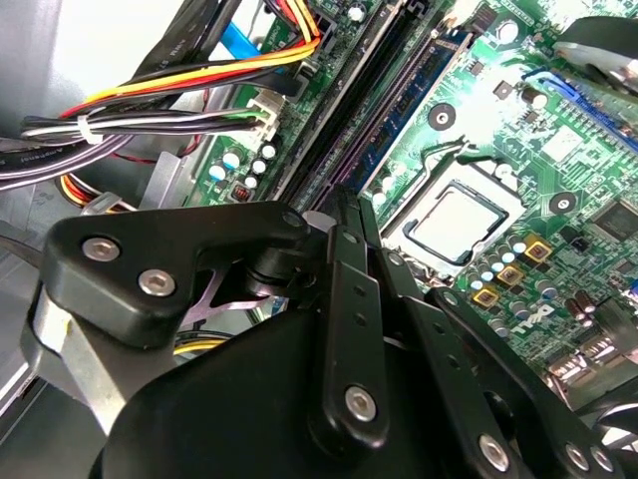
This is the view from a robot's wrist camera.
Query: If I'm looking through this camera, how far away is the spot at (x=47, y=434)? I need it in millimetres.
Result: About 200 millimetres.
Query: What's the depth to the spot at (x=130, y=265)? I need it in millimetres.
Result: It's 75 millimetres away.
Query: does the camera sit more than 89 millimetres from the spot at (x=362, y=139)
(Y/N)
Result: Y
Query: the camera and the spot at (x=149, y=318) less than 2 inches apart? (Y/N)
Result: N
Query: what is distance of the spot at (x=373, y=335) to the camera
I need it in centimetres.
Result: I'd say 8.3 centimetres.
